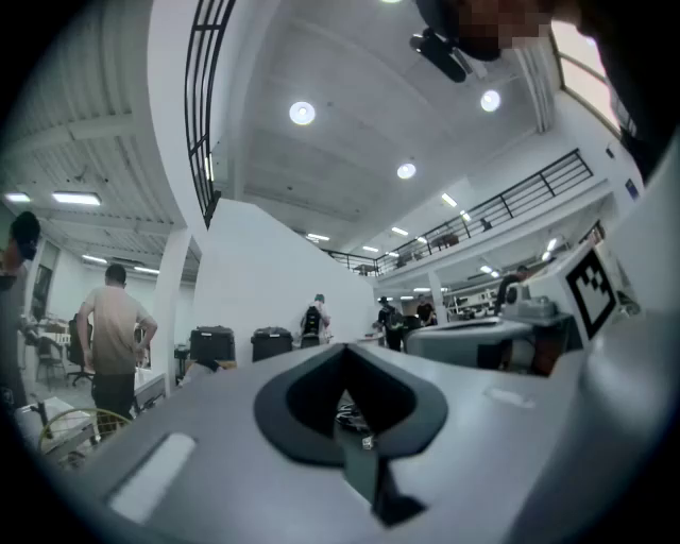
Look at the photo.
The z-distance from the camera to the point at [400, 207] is 6.55 meters.
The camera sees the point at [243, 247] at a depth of 2.80 meters.
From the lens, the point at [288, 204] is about 6.47 meters away.
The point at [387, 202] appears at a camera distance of 6.61 meters.
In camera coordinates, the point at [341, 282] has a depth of 3.79 meters.
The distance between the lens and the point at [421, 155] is 4.42 meters.
